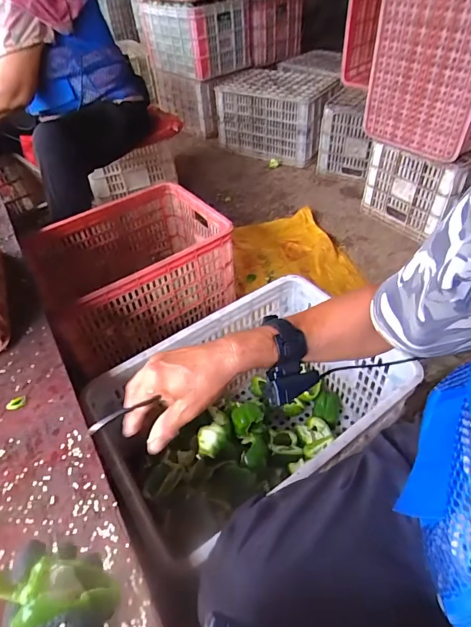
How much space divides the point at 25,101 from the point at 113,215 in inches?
17.34

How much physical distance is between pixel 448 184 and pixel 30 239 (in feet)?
3.928

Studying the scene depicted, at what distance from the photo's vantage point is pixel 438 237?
13.30 inches

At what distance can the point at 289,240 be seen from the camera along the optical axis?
4.402 ft

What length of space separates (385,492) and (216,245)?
69.0cm

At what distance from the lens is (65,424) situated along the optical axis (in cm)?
55.5

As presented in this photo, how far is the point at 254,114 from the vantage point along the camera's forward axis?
5.351 feet

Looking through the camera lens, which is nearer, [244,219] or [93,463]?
[93,463]

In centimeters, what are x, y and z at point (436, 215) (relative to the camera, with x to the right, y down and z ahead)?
(63.4, -30.9, 122.2)

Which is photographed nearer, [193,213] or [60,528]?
[60,528]

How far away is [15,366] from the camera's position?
0.633 meters

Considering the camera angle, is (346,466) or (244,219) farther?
(244,219)

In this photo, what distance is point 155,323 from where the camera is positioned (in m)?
1.012

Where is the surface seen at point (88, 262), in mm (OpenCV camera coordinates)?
(-446, -153, 1171)

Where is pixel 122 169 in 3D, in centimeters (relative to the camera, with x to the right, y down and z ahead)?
(-41.3, -52.7, 141.1)

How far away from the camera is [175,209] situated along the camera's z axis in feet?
3.923

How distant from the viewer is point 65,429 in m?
0.550

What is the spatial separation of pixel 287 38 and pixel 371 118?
906 millimetres

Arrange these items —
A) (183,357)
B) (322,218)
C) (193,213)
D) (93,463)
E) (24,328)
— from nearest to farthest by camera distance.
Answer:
(183,357), (93,463), (24,328), (193,213), (322,218)

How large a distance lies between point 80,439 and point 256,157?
155.6 centimetres

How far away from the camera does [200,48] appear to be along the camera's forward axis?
165.9 centimetres

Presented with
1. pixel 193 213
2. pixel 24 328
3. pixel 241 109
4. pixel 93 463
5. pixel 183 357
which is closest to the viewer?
pixel 183 357

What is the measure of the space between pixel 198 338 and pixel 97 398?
215 mm
